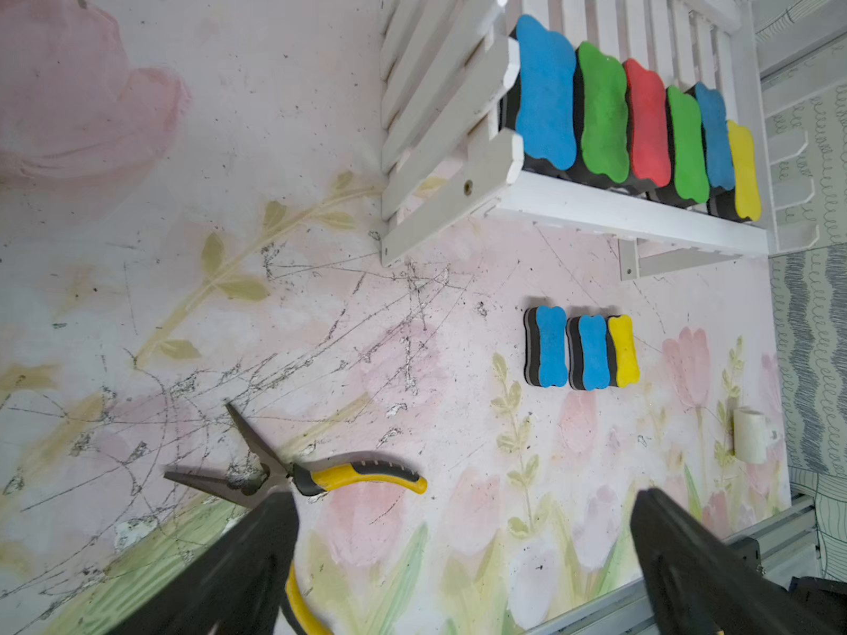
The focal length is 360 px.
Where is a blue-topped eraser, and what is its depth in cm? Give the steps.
Position in the image: (710, 98)
Edges: (706, 86), (724, 190)
Apparent size = sqrt((724 - 706)**2 + (190 - 86)**2) = 106 px
Real size ~ 7.1 cm
Distance from the camera = focal length * real size / apparent size = 360 * 7.1 / 106 = 24.1 cm
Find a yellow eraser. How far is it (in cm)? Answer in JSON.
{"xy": [625, 373], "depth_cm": 37.8}
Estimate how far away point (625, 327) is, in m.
0.386
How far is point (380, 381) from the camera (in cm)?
27.5
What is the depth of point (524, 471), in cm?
33.0
